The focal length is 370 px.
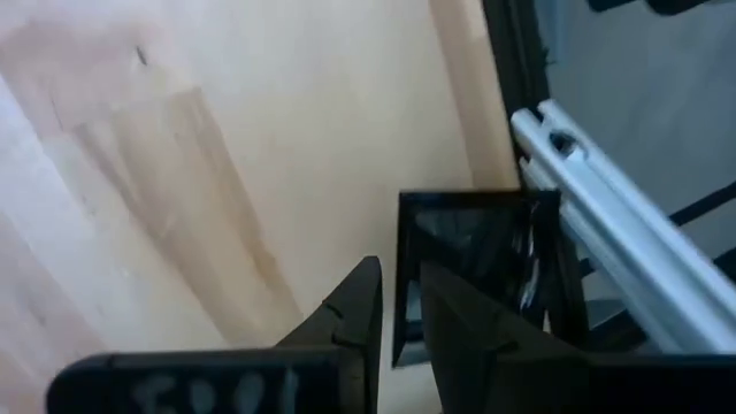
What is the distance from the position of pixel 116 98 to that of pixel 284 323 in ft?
0.29

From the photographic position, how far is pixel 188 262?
0.387 ft

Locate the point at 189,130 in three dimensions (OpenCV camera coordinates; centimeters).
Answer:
(-5.4, -2.4, 11.0)

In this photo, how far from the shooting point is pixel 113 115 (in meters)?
0.10

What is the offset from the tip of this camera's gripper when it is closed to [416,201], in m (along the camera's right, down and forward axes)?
(0.006, -0.022, 0.022)

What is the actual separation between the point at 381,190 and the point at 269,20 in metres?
0.06

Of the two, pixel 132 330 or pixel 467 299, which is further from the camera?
pixel 132 330

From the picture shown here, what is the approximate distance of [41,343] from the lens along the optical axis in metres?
0.11

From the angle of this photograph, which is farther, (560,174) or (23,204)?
(560,174)

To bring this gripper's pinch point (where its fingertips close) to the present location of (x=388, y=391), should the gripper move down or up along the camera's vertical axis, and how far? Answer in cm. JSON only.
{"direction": "down", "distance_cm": 5.5}

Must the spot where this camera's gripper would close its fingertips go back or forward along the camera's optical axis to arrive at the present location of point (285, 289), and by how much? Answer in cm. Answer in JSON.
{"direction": "forward", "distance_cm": 2.0}

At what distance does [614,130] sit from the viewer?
15.9cm

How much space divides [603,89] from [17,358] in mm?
225

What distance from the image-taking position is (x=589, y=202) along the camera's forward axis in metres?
0.12

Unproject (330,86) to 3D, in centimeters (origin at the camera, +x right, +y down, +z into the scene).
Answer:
(-1.3, -4.0, 12.0)

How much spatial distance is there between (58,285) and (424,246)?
0.12 m

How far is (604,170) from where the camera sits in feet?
0.41

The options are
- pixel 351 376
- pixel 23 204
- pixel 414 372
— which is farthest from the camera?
pixel 414 372

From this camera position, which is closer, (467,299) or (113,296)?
(467,299)

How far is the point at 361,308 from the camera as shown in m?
0.07

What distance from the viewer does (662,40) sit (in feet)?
0.51

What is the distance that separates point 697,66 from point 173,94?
215 mm

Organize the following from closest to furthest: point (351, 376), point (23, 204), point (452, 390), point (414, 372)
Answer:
point (351, 376), point (452, 390), point (23, 204), point (414, 372)

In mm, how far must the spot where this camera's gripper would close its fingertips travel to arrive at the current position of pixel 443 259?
32

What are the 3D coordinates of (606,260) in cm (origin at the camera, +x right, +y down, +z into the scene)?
(8.0, 1.7, 12.5)

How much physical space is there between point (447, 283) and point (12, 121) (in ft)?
0.39

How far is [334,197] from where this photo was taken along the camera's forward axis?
128 mm
